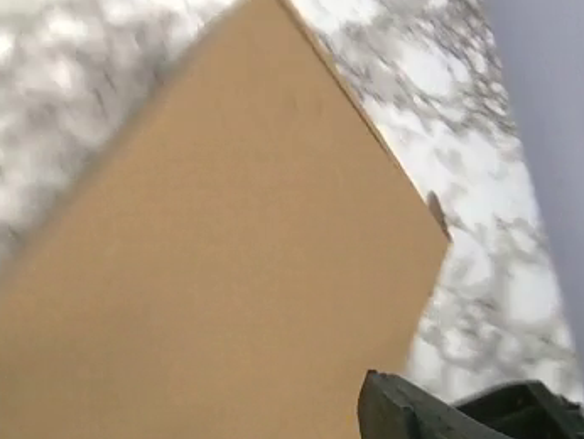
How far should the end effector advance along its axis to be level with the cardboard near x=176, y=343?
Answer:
6.7 centimetres.
